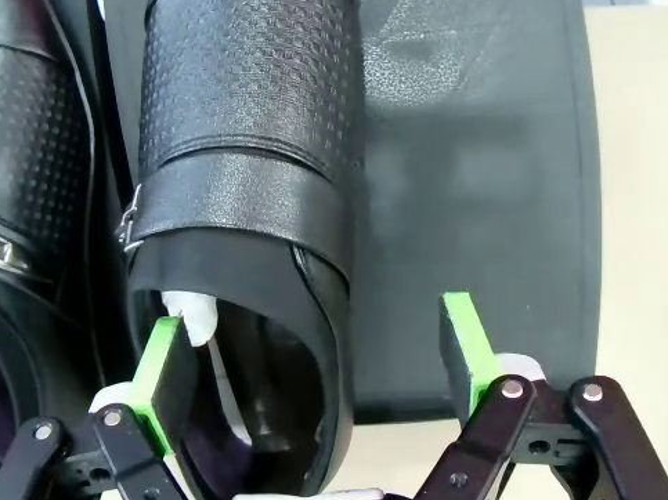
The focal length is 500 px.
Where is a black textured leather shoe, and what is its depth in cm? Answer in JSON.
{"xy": [252, 134], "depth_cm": 13.8}
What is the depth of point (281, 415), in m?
0.192
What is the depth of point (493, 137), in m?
0.198
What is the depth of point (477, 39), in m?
0.191
